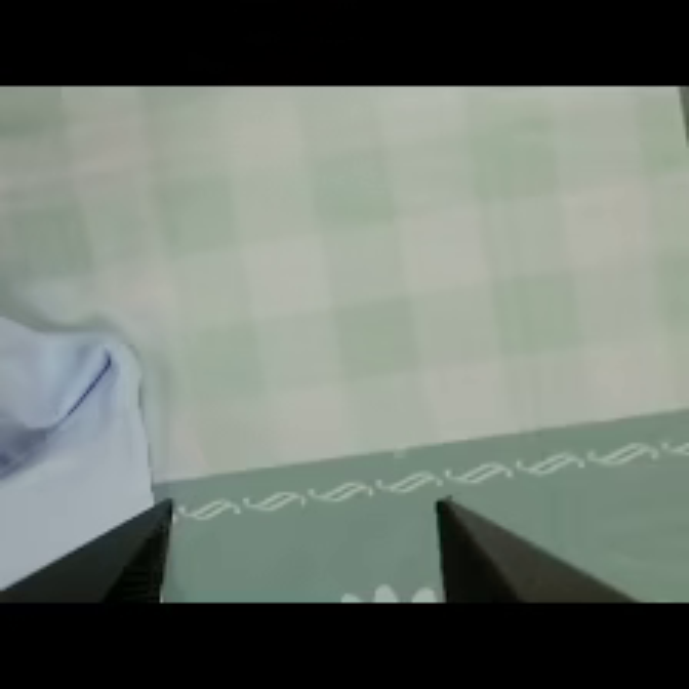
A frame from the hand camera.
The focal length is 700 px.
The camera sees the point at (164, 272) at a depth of 36.9 centimetres.
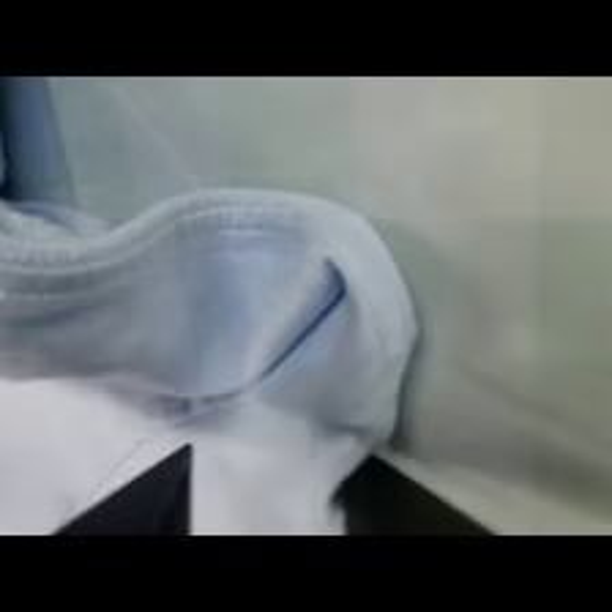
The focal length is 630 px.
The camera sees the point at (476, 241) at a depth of 12.1 centimetres.
